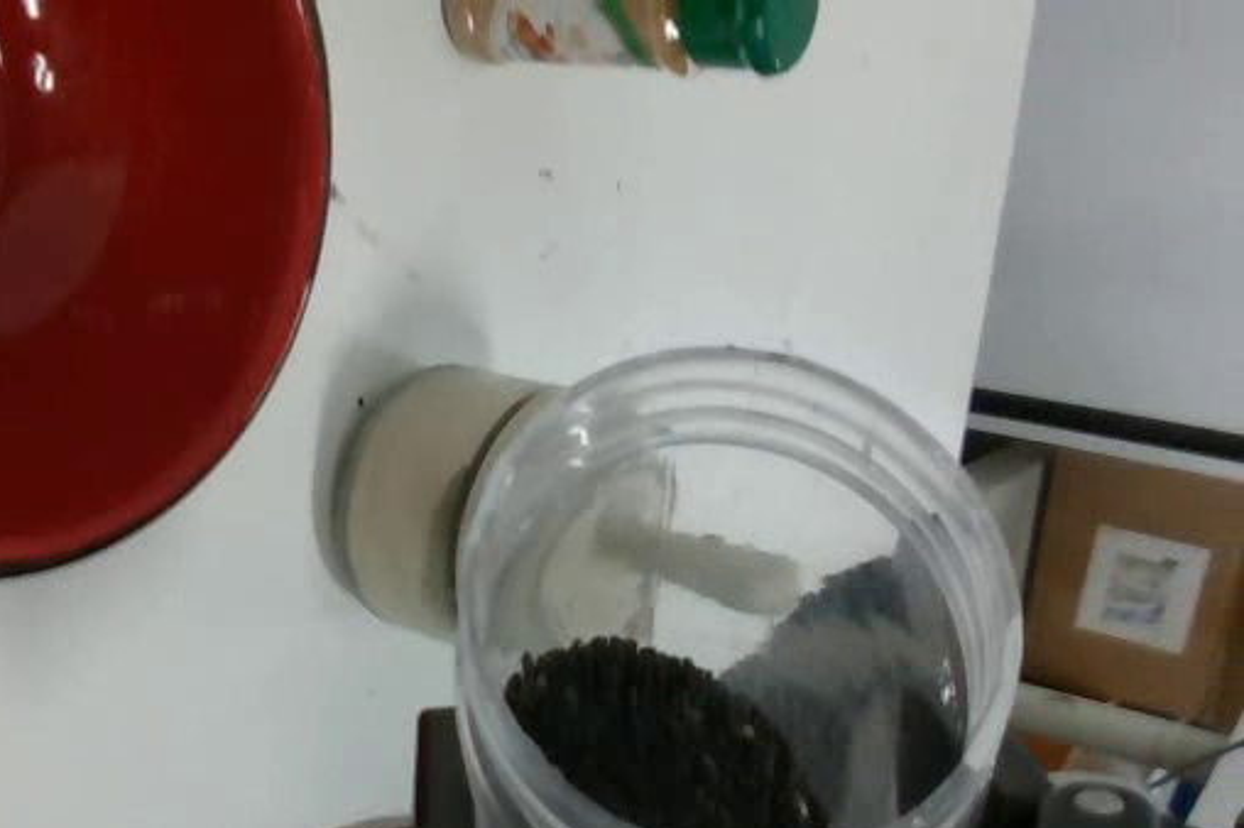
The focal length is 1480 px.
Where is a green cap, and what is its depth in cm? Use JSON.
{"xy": [767, 47], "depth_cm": 37.8}
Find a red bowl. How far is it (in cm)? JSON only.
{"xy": [1, 238], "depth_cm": 32.2}
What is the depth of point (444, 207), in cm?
45.1
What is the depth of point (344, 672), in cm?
47.0
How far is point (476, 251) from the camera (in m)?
0.47
